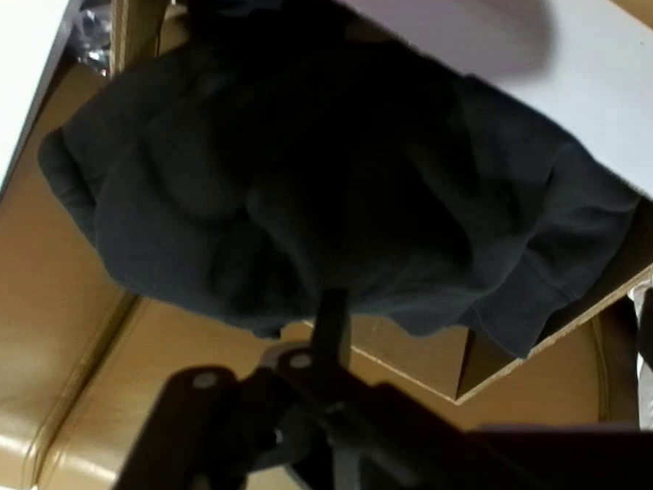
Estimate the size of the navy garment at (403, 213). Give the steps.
True size: about 38.3 cm
Opposite edges: (83, 107), (596, 278)
Size in the image = sqrt((596 - 83)^2 + (278 - 107)^2) = 541 px
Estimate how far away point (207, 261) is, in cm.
26.1
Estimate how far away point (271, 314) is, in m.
0.27
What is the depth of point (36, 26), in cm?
49.4
